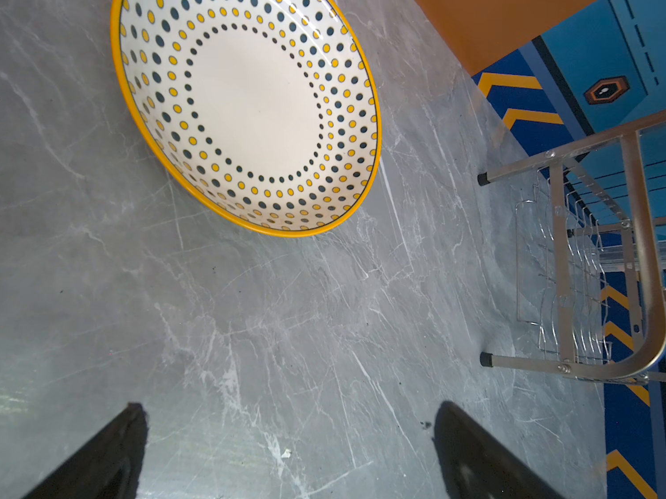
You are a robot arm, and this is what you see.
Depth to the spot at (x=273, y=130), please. 226 mm.
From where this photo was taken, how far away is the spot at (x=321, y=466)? 232 mm.
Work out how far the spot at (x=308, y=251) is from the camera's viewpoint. 246 mm.
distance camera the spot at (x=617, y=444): 671 mm.
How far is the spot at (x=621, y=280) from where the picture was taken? 792 mm.
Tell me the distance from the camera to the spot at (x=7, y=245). 130 mm.
